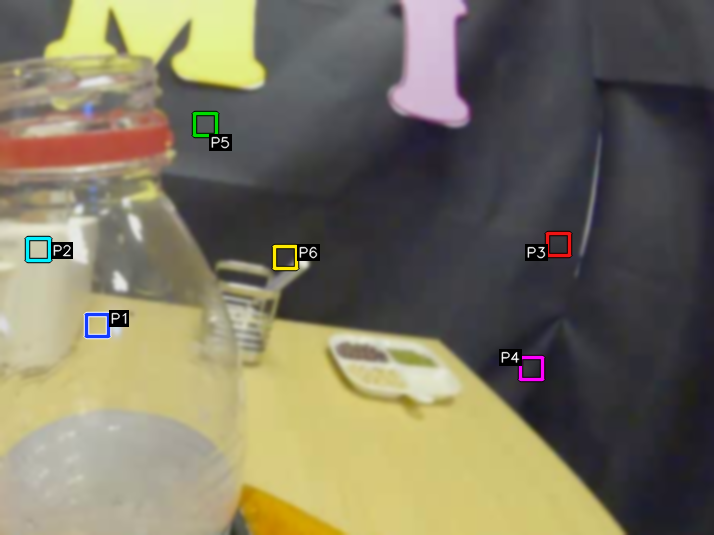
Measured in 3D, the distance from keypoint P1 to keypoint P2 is 1.8 centimeters.
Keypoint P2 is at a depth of 7.3 centimeters.
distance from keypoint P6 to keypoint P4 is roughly 59.6 centimeters
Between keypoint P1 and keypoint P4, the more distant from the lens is keypoint P4.
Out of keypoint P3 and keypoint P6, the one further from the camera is keypoint P3.
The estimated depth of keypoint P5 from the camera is 72.8 centimeters.
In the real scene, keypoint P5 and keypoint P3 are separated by 70.5 centimeters, point to point.
